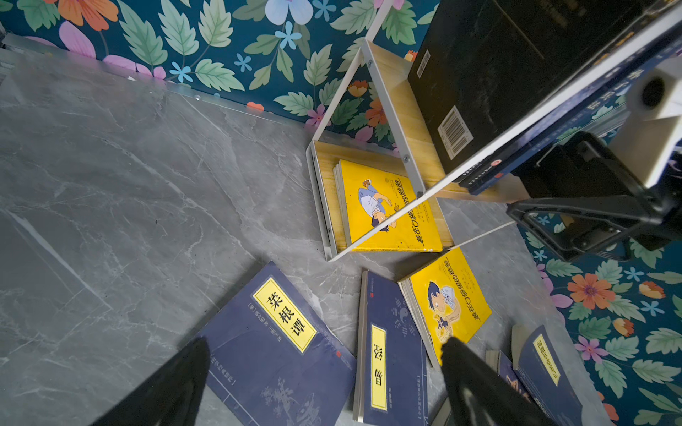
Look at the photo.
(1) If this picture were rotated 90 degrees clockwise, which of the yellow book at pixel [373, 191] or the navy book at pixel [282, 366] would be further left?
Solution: the navy book
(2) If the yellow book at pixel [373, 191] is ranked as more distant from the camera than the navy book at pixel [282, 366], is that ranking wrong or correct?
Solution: correct
